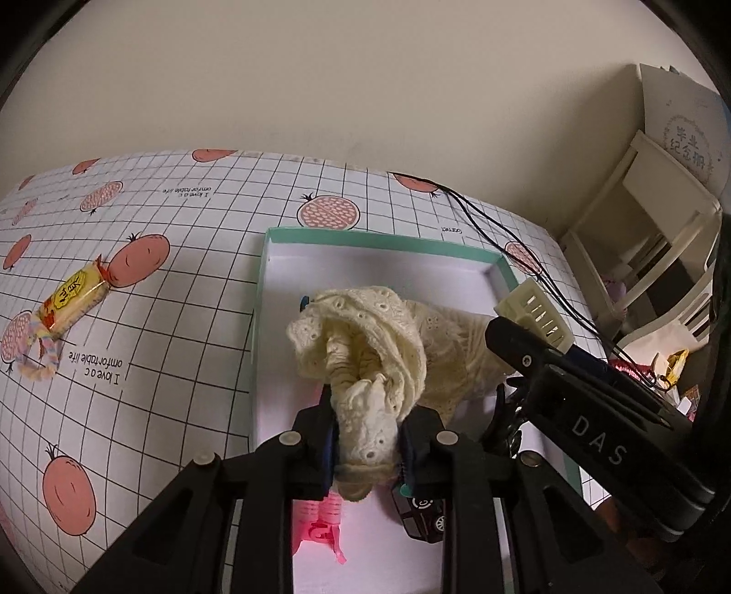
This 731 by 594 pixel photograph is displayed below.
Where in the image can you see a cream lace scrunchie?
(366, 334)

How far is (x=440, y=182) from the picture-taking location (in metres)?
0.409

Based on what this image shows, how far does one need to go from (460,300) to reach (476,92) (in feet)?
1.021

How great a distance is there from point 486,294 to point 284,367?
204 millimetres

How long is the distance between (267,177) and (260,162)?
0.039m

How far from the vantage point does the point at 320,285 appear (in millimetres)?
220

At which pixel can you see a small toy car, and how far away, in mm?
(423, 519), 119 mm

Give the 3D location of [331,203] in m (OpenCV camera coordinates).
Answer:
(-0.035, -0.121, 0.288)

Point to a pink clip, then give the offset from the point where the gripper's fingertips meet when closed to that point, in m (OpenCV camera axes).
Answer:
(320, 526), offset (-0.022, 0.074, -0.018)

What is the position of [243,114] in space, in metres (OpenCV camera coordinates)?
(-0.175, -0.289, 0.302)

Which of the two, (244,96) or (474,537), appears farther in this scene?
(244,96)

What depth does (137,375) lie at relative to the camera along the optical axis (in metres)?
0.146

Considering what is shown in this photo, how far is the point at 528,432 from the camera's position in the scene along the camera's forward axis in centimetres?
19.2

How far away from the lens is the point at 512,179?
38.9 cm

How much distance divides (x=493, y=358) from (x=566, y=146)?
42.4 cm

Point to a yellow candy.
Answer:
[76,297]

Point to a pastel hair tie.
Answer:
(39, 352)

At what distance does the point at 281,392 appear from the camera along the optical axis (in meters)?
0.168

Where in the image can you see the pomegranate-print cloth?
(137,366)

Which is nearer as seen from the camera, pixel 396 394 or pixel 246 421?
pixel 396 394

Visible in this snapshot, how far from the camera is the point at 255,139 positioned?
1.097ft

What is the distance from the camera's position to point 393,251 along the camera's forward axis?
0.245 m

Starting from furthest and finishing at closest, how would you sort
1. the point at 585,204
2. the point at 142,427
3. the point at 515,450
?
the point at 585,204 → the point at 515,450 → the point at 142,427
